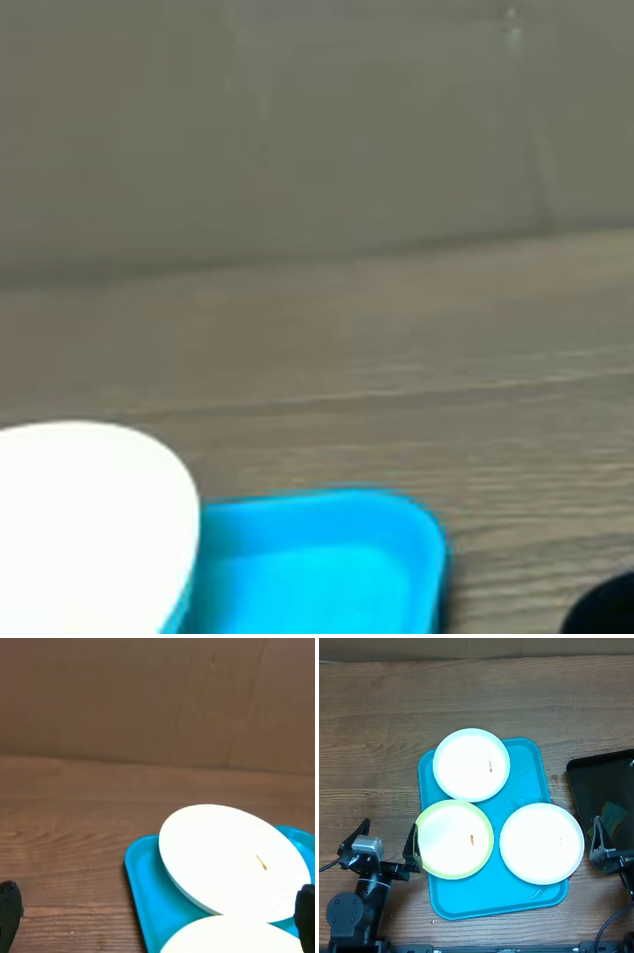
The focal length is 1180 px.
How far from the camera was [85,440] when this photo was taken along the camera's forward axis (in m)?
0.483

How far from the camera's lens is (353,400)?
544 mm

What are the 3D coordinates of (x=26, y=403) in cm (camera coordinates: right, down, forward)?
(-13.9, 4.3, 63.1)

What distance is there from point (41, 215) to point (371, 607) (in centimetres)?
43.9

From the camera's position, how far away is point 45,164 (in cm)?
74.6

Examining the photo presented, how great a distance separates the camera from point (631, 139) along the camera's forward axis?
607 millimetres

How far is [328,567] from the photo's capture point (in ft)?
1.412

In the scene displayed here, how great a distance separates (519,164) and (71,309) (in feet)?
0.921

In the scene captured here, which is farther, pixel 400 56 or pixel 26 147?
pixel 26 147

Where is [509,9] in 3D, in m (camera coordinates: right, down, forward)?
(0.099, -0.159, 0.596)

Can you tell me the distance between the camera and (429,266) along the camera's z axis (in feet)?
2.140

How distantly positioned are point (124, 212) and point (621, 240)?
303mm

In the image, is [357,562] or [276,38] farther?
[276,38]

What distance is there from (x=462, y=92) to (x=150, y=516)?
300mm

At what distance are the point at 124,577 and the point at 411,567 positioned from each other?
97 mm

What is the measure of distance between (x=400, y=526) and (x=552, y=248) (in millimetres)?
259

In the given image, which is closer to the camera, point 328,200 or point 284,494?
point 284,494

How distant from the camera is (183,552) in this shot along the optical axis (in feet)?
1.336

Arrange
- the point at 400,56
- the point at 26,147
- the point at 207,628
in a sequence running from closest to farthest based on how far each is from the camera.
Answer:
the point at 207,628, the point at 400,56, the point at 26,147

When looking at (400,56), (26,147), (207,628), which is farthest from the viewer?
(26,147)

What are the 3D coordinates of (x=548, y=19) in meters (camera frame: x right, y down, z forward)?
(0.119, -0.153, 0.590)

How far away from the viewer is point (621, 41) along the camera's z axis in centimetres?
58.2

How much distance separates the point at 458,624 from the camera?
15.22 inches
